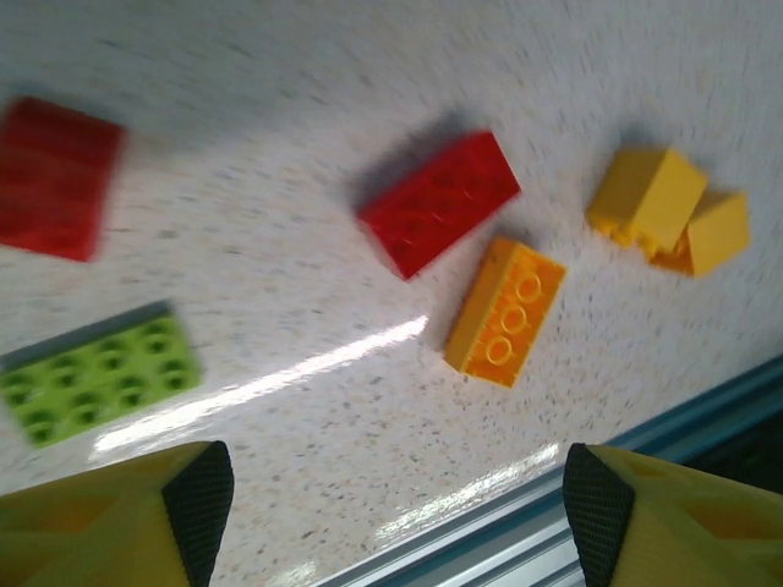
Is the orange-yellow lego at (512, 294) inside 10 inches of the manipulator's finger tips? Answer yes or no.
=> yes
Is the green eight-stud brick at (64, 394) inside 3.1 inches of the manipulator's finger tips? Answer yes or no.
=> no
Is the red lego at (455, 192) inside 10 inches of the manipulator's finger tips? Answer yes or no.
=> yes
